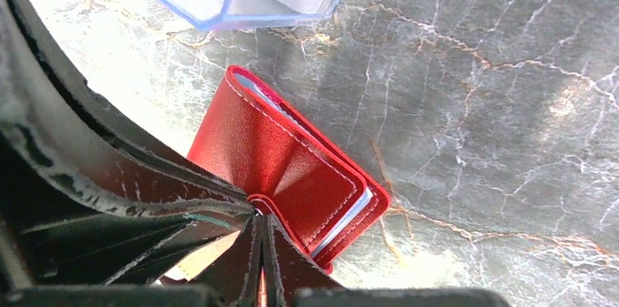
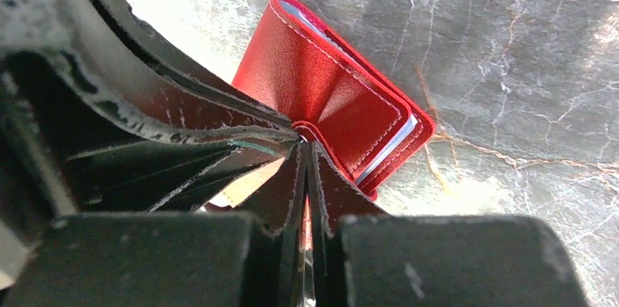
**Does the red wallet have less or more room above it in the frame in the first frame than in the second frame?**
More

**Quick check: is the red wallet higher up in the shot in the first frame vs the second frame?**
No

